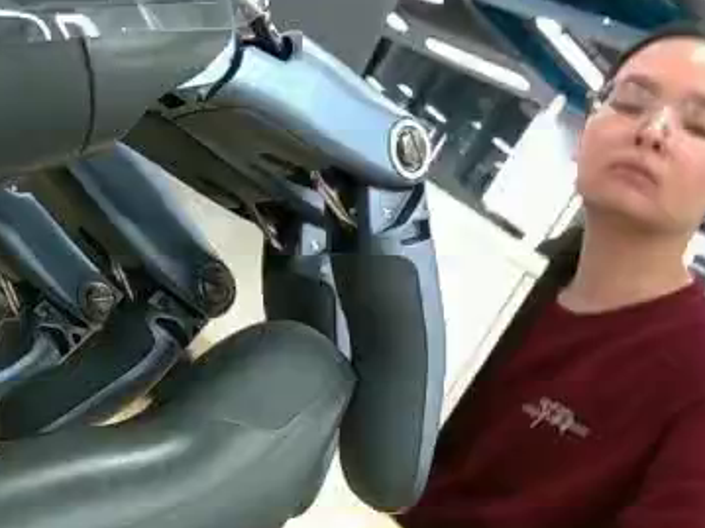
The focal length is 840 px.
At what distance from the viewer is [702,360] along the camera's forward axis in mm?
697

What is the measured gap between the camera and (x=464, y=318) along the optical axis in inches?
23.06

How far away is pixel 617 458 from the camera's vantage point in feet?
2.283

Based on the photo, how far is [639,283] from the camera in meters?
0.758

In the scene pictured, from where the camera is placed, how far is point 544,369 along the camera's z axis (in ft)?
2.530

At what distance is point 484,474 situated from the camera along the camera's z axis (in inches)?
30.12

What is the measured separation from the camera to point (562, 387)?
2.451ft

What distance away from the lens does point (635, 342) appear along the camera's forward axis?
0.731 meters

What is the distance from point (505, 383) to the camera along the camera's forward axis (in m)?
0.792
